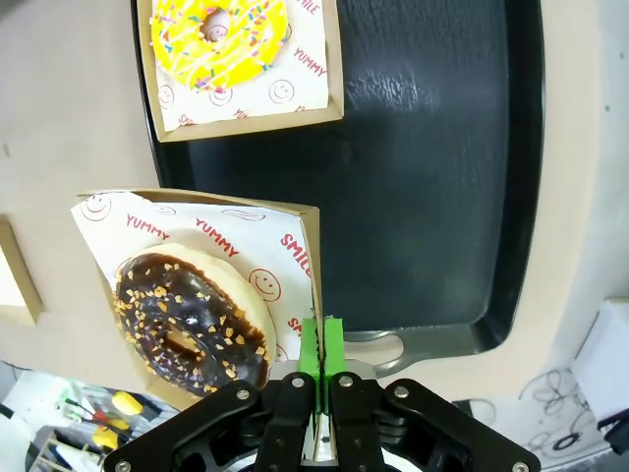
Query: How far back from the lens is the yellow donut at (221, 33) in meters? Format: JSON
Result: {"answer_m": 0.192}
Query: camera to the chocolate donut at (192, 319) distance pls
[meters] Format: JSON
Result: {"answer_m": 0.135}
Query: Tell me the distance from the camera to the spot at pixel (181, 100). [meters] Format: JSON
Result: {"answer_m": 0.219}
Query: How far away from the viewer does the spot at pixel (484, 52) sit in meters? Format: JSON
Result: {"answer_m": 0.212}
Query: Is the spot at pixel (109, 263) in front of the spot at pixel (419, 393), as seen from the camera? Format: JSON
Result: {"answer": false}
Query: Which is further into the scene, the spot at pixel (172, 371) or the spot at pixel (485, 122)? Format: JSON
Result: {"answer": "spot at pixel (485, 122)"}
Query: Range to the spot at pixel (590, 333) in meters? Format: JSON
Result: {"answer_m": 1.369}
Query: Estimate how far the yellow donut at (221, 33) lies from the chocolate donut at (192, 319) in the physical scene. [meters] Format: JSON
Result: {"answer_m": 0.173}
